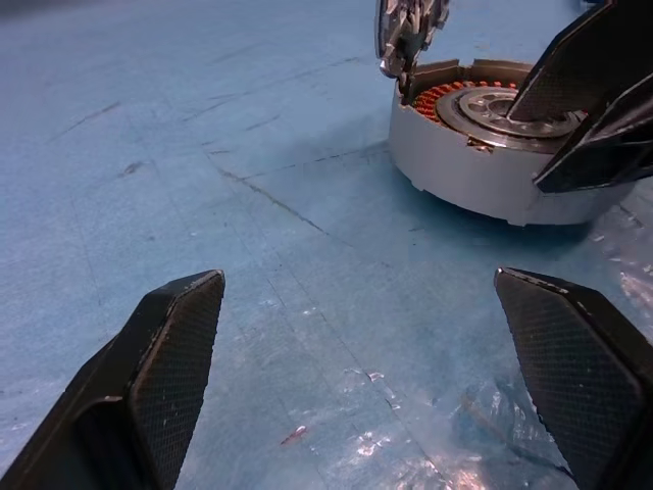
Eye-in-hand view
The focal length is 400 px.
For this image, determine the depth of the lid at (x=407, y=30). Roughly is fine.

I'd estimate 0.13 metres.

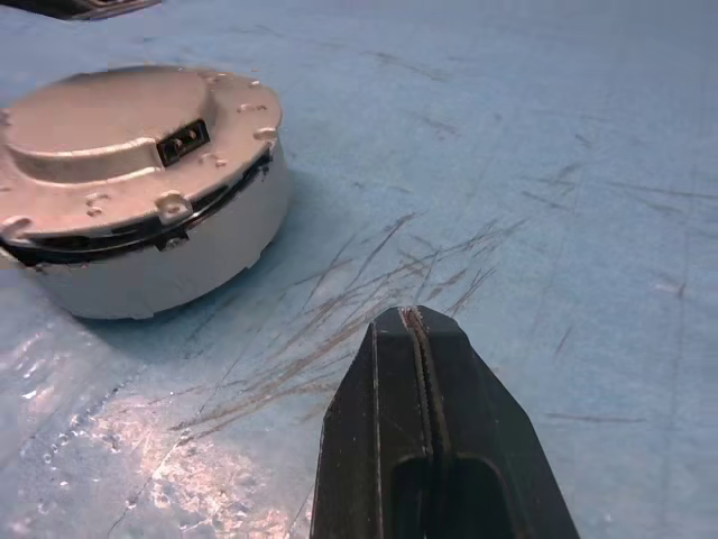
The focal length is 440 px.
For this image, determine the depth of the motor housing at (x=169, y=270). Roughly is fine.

I'd estimate 0.12 metres.

